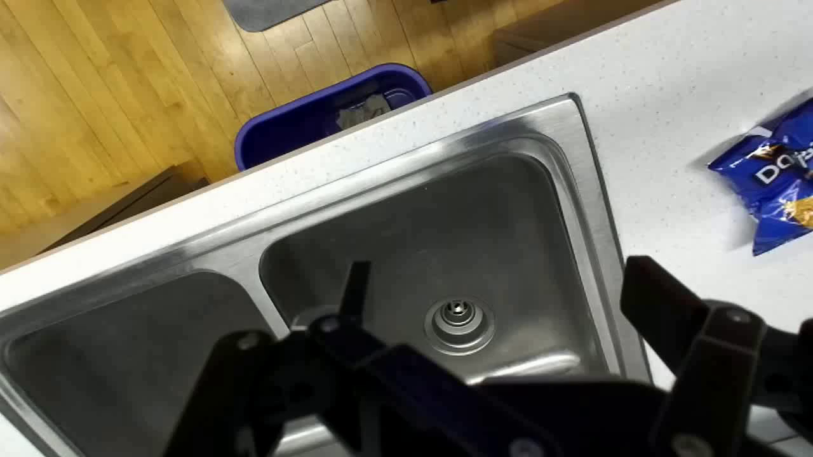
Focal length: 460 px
Q1. In the OpenGL convention, where the camera looks down the negative z axis, which object has the more negative z value, the blue packet @ (766, 164) or the drain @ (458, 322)?
A1. the drain

Q2. Using a depth slice that isolates whichever of the blue packet @ (766, 164) and the drain is nearer, would the slice exclude the drain?
A2. yes

Q3. If the screen darkens row by row starting at the top, which of the blue packet @ (766, 164) or the drain goes dark first?
A3. the blue packet

Q4. If the blue packet @ (766, 164) and the drain were swept leftward together in the camera's view, which of the drain or the blue packet @ (766, 164) would be at the back, liable to be bumped from behind?
A4. the blue packet

Q5. After turning the printed photo 180 degrees, which side of the drain is the blue packet @ (766, 164) on, right or left?
A5. left

Q6. Turning the picture 90 degrees clockwise into portrait, which half would hold the blue bin @ (261, 138), the top or bottom?
A6. top

